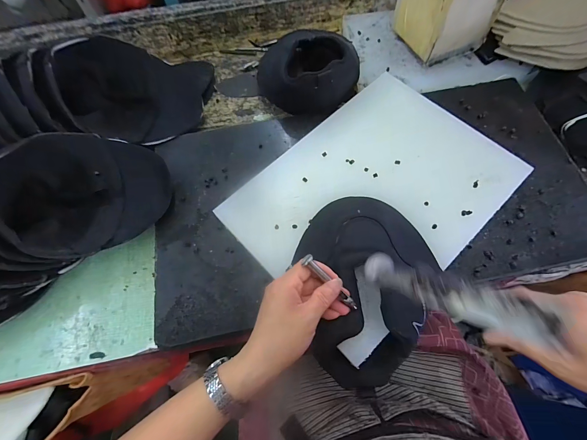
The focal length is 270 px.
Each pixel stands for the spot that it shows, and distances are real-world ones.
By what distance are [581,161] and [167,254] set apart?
60.4 centimetres

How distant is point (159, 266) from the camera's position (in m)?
0.356

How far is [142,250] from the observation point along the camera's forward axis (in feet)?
1.296

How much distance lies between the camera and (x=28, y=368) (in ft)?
1.138

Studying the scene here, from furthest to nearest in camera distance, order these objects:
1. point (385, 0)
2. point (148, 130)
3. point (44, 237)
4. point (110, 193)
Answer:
1. point (385, 0)
2. point (148, 130)
3. point (110, 193)
4. point (44, 237)

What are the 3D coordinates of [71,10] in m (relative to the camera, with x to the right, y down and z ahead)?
(-1.116, -1.054, 1.379)

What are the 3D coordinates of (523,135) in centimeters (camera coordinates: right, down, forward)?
(34.1, -12.5, 40.5)

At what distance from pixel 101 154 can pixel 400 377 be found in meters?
0.524

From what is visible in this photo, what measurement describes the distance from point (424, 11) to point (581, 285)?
0.484 metres

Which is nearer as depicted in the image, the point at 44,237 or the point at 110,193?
the point at 44,237

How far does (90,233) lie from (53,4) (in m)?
2.281

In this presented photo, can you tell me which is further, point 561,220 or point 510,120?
point 510,120

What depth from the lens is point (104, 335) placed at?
354mm

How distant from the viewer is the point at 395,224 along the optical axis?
324 mm

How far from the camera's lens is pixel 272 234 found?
340 mm

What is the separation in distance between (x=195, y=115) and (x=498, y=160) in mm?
465

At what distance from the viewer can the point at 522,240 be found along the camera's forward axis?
13.68 inches

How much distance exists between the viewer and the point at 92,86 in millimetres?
448

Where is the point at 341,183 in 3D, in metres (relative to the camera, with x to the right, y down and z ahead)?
(0.064, -0.048, 0.364)

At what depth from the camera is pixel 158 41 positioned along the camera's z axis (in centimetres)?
51.7

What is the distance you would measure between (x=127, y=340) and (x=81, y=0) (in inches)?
73.61

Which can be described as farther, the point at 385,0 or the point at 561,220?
the point at 385,0

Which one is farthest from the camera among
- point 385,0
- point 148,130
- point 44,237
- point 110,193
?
point 385,0
